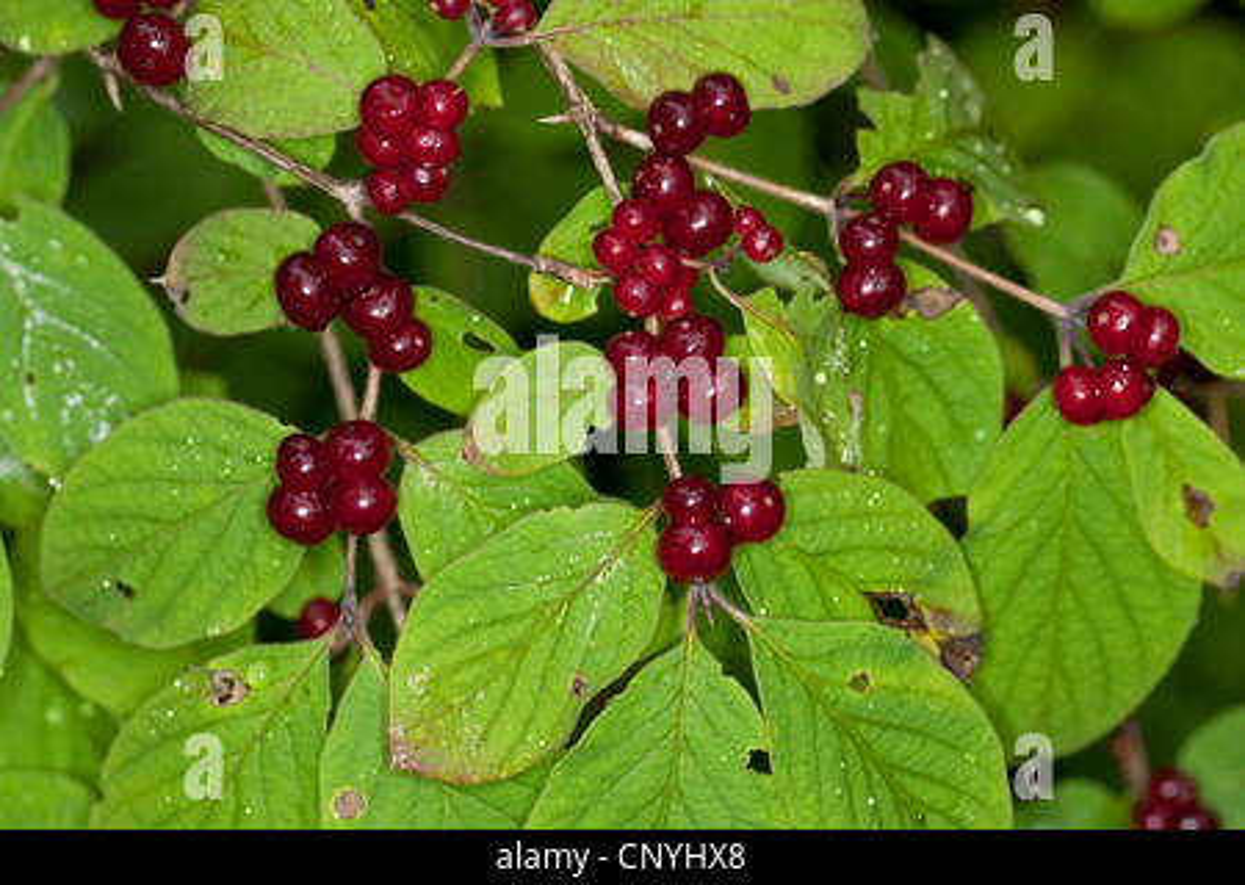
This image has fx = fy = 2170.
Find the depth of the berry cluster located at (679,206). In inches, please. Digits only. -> 8.7
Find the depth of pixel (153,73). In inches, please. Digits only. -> 8.9
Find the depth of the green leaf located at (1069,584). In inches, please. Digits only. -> 9.6
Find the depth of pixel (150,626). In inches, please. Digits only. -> 8.9
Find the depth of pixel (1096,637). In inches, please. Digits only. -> 9.7
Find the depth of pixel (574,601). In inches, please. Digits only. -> 8.4
